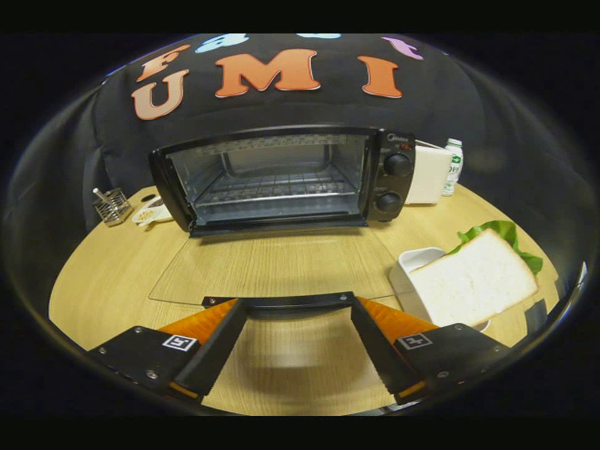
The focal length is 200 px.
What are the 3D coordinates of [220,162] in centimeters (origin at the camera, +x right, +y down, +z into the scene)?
(-18.4, -17.0, 43.3)

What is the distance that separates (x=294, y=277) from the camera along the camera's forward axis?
24.9 cm

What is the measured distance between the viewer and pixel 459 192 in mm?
472

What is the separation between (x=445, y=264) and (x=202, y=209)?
35.9 cm

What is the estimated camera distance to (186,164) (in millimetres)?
271

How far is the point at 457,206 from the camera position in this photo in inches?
15.59

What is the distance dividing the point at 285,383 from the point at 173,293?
19.5cm

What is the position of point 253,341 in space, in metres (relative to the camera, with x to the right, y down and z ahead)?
(-0.047, 0.134, 0.171)

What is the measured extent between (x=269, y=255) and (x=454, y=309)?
24.7cm

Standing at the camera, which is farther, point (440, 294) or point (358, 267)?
point (358, 267)

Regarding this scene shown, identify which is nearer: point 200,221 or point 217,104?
point 200,221

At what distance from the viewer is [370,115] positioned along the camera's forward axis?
62.0 cm

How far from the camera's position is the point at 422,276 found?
180 mm

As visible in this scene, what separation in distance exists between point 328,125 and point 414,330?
24.2 centimetres

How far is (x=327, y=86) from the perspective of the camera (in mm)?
552

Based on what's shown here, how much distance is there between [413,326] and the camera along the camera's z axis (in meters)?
0.09

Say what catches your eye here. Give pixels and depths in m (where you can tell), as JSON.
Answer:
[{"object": "sandwich", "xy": [472, 281]}, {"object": "small wire holder", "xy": [111, 206]}, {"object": "wooden table", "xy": [107, 281]}, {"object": "white box", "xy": [429, 175], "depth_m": 0.332}, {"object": "white dish", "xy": [412, 261], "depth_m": 0.220}, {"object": "small bottle", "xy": [453, 166]}]

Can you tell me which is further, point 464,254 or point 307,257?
point 307,257
